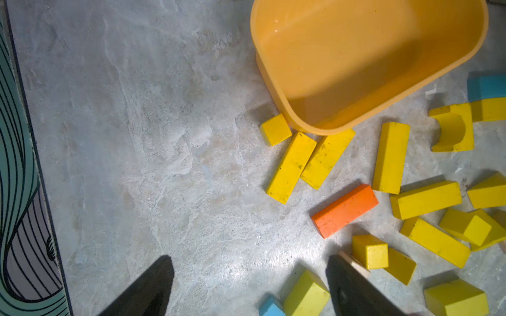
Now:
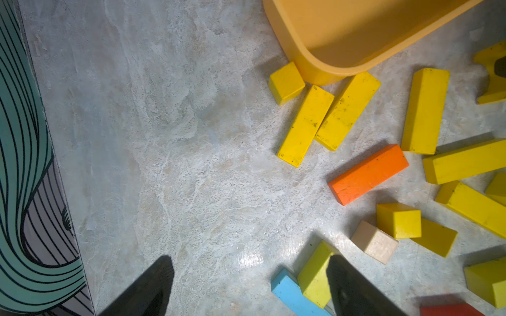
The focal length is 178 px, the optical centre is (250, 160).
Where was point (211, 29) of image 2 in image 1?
[207, 75]
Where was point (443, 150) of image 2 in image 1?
[406, 189]
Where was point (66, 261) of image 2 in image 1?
[48, 294]
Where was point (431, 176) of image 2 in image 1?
[396, 213]
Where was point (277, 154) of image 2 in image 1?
[266, 191]
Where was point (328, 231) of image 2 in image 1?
[311, 260]
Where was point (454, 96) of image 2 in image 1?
[414, 144]
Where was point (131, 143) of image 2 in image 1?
[126, 178]
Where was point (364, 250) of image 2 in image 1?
hidden
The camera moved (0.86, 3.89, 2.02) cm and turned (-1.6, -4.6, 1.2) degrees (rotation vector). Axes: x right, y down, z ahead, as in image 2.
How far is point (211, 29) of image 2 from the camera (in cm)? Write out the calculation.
Same point in image 1: (207, 75)
Lens distortion: small, but non-square pixels can throw off triangulation
Depth ≈ 21.9 cm
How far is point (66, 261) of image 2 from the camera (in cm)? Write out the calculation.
Same point in image 1: (48, 294)
Lens distortion: small, but non-square pixels can throw off triangulation
Depth ≈ 26.7 cm
